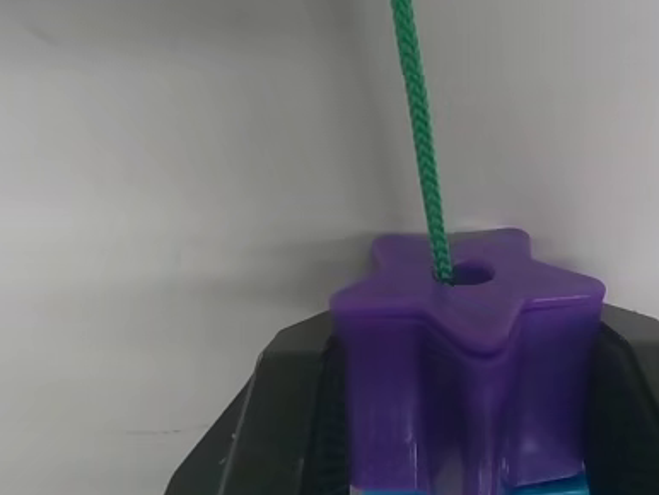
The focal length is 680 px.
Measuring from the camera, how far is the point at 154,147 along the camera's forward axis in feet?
0.316

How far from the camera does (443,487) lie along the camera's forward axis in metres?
0.086

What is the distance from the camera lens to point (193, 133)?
9.4cm

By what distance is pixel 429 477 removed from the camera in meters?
0.088

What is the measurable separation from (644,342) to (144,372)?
77mm

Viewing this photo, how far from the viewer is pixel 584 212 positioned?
0.301ft

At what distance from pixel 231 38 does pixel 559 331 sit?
0.055 m

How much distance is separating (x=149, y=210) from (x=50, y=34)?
0.085ft

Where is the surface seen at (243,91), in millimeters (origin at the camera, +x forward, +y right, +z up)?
(91, -11, 21)

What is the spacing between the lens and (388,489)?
0.300ft

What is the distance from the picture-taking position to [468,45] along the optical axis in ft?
0.276

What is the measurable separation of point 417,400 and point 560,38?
4.9 cm

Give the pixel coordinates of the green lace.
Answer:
(410, 62)

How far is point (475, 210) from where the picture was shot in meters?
0.093

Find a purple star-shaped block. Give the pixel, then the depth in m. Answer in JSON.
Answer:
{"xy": [454, 401], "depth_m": 0.077}

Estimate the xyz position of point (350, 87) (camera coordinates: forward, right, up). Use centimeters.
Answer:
(8.8, 0.3, 2.1)
